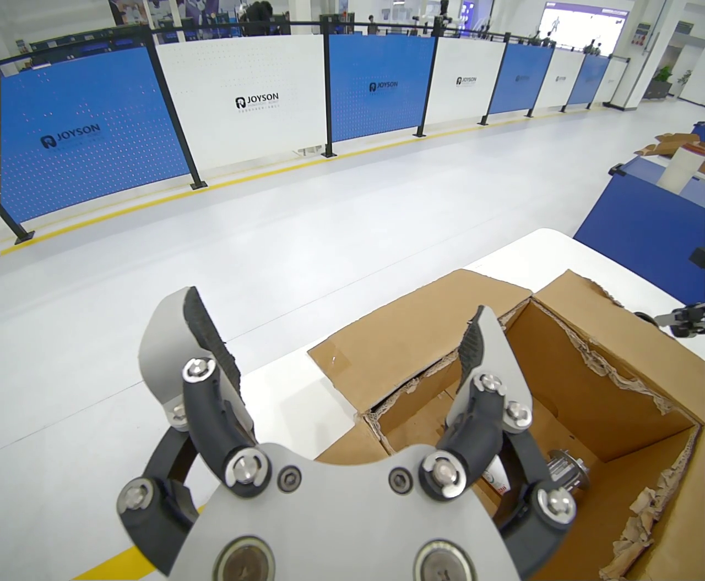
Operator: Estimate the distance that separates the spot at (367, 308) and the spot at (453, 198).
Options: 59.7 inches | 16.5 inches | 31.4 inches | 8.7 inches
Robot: 59.7 inches
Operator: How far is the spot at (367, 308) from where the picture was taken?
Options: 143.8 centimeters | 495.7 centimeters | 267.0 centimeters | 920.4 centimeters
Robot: 143.8 centimeters
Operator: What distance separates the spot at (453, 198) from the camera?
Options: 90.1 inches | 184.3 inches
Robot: 90.1 inches
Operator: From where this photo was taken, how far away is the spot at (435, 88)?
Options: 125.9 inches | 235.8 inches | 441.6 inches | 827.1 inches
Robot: 125.9 inches
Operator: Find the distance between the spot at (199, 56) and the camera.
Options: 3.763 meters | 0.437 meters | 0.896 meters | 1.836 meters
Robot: 1.836 meters
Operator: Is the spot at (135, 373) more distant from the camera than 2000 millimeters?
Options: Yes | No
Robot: No
